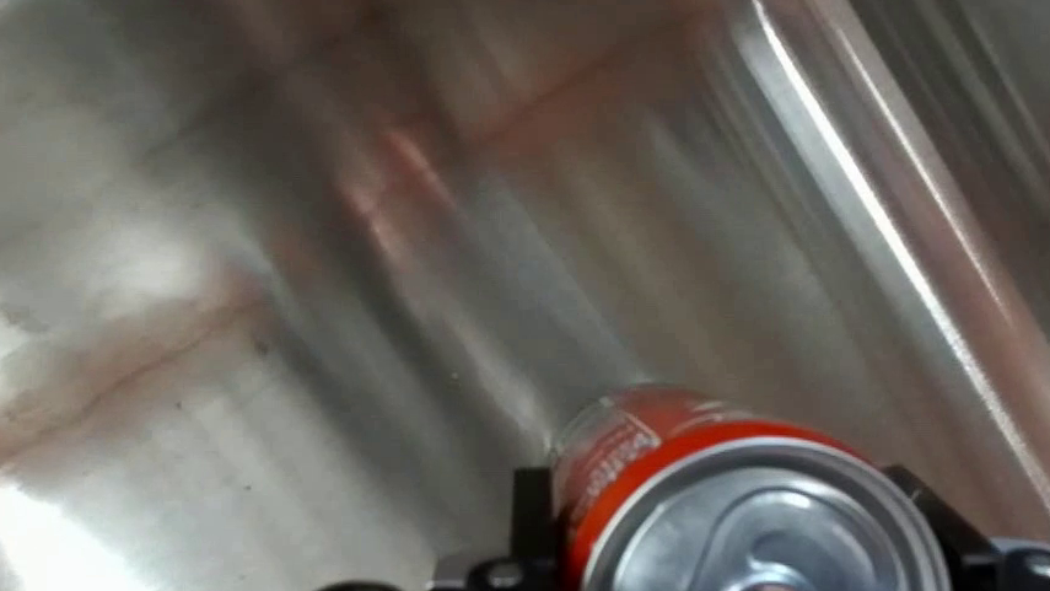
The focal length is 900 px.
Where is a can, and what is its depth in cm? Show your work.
Location: (753, 554)
Edges: (567, 543), (941, 553)
Size in pixels = sqrt((941 - 567)**2 + (553 - 543)**2) = 374 px
Actual size ~ 5.6 cm
Depth = focal length * actual size / size in pixels = 900 * 5.6 / 374 = 13.5 cm
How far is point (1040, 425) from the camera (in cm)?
21.4
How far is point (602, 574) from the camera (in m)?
0.136
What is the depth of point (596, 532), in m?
0.139
